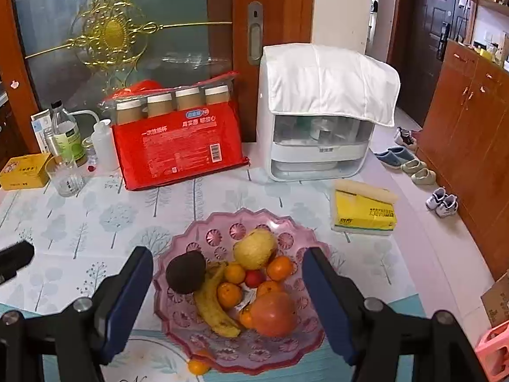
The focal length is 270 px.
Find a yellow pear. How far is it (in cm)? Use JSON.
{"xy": [255, 249], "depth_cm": 39.0}
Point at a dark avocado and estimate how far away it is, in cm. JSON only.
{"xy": [185, 271], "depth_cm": 35.3}
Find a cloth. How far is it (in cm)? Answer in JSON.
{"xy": [323, 115], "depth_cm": 46.4}
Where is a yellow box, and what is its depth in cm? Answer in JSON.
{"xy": [23, 172], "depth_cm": 59.7}
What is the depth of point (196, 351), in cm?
28.5
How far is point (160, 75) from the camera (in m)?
0.652
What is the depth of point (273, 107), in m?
0.456
